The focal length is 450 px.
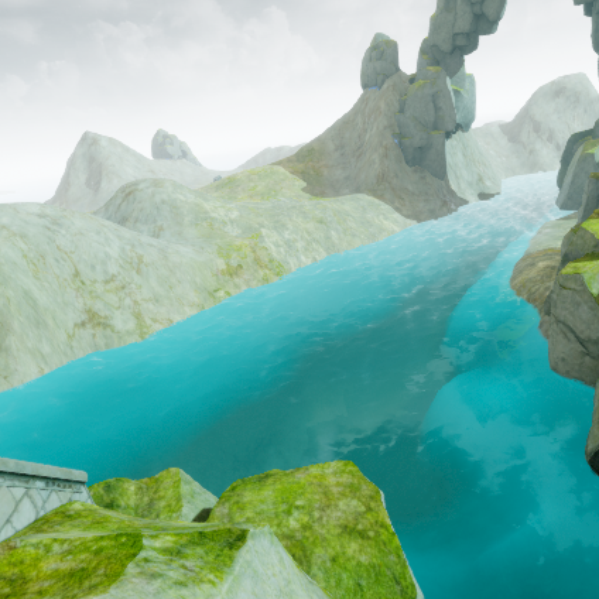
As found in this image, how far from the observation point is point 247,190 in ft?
175

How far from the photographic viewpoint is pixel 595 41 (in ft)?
151

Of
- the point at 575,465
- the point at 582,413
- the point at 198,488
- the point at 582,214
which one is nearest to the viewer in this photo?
the point at 198,488

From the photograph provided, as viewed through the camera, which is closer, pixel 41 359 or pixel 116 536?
pixel 116 536

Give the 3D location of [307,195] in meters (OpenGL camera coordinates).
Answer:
(1.15, 11.33, -52.84)

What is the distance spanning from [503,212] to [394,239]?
64.0ft

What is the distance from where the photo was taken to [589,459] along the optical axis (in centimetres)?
1136

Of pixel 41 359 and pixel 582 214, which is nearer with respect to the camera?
pixel 41 359

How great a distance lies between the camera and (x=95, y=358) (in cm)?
2812

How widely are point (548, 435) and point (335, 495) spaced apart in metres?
12.0

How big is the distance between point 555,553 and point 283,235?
3251 cm

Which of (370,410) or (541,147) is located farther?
(541,147)

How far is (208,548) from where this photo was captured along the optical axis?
186 inches

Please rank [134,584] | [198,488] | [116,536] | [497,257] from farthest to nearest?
[497,257] → [198,488] → [116,536] → [134,584]

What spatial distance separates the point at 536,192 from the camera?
69426mm

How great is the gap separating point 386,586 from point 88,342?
1021 inches

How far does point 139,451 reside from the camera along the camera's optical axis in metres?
23.9

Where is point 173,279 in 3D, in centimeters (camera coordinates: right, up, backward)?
(-857, 120, -3267)

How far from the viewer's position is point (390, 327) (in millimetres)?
36808

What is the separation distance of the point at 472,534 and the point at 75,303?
25048 millimetres

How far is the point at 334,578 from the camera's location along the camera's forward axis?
6.05 meters

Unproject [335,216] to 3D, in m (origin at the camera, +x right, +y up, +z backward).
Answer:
(3.63, 7.60, -44.13)

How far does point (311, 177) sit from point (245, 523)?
53.4 meters
